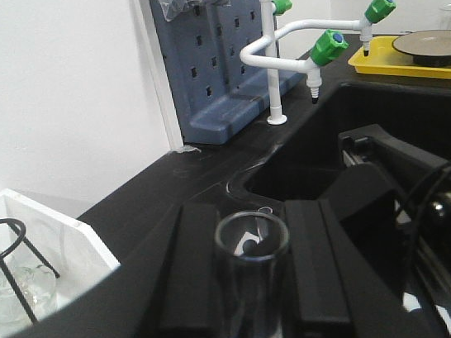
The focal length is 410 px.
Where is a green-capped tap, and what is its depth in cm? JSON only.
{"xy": [331, 44], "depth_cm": 61.0}
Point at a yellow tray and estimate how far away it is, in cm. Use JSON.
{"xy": [385, 60], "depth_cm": 112.0}
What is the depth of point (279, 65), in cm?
69.4
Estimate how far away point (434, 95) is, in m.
0.948
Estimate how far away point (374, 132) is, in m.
0.253
